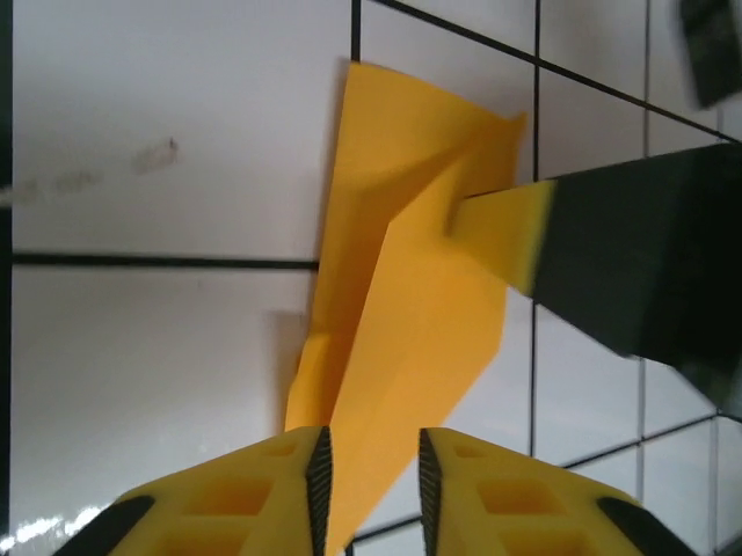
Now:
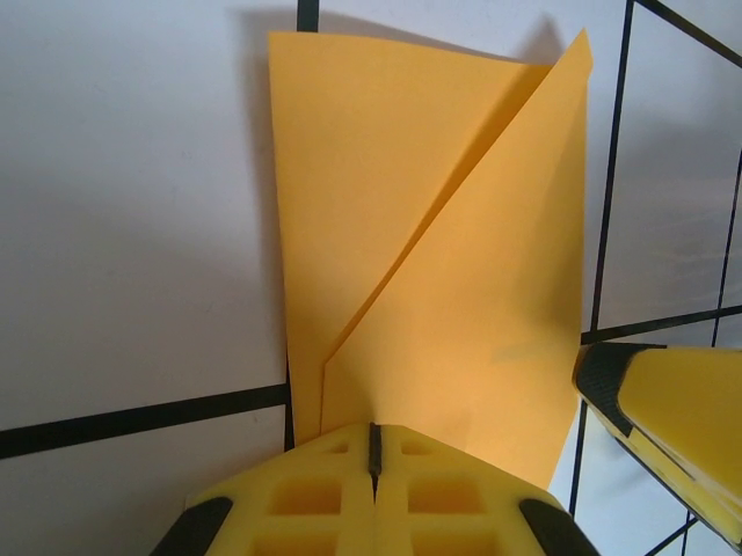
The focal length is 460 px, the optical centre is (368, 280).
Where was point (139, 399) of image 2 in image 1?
[284, 255]
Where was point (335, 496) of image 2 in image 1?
on the gripper
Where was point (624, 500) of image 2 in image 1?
[577, 399]
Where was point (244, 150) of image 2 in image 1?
[328, 144]
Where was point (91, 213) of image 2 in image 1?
[268, 168]
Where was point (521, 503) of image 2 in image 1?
on the gripper
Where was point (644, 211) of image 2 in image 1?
hidden
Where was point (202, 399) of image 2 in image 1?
[310, 261]
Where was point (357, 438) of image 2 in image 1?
on the gripper
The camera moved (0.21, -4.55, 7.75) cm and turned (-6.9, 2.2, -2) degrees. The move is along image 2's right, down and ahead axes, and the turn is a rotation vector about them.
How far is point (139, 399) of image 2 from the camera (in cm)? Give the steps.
Match in image 1: (284, 255)
Lens distortion: small
Without the rotation = (284, 255) rotated by (6.9, -2.2, 2) degrees = (266, 195)
Disparity in y = 195 - 399 = -204 px
Pixels from centre = 195 - 280 = -85 px
Depth = (focal length * move down - pixels from centre * move ahead) / disparity = (460 * (-4.55) - (-85) * 7.75) / (-204) = (-2093 - (-658.75)) / (-204) = -1434.25 / (-204) = 7.0 cm
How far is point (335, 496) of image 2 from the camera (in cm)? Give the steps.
Match in image 1: it moves with the camera, so can't triangulate
Estimated depth ~ 7.2 cm
